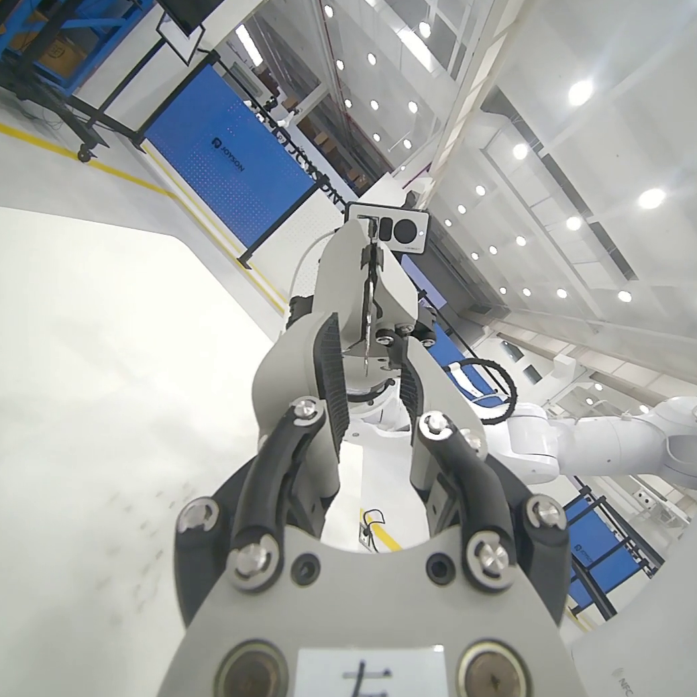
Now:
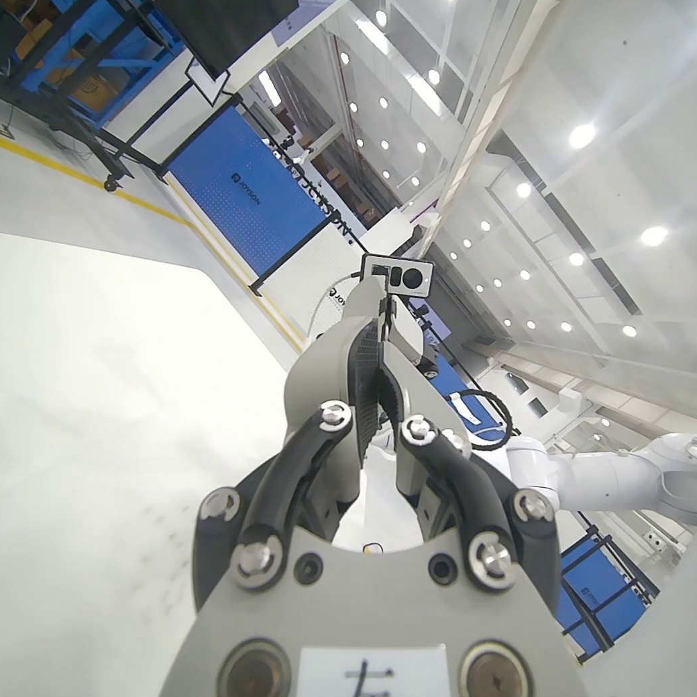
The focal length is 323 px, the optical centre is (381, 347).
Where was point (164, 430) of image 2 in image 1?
[137, 409]
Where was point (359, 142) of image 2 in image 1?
[347, 103]
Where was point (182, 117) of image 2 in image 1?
[157, 79]
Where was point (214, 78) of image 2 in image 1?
[187, 34]
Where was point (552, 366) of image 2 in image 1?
[547, 333]
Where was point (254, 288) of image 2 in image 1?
[243, 261]
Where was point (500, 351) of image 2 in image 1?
[496, 319]
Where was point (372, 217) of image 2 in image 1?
[363, 183]
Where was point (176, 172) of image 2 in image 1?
[154, 139]
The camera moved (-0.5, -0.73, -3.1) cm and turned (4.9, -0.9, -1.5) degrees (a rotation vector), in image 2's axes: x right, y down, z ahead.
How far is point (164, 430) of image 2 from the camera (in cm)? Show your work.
Match in image 1: (137, 409)
Lens distortion: too large to triangulate
Estimated depth ≈ 32.9 cm
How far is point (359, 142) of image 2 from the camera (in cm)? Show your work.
Match in image 1: (347, 103)
Lens distortion: too large to triangulate
Estimated depth ≈ 585.3 cm
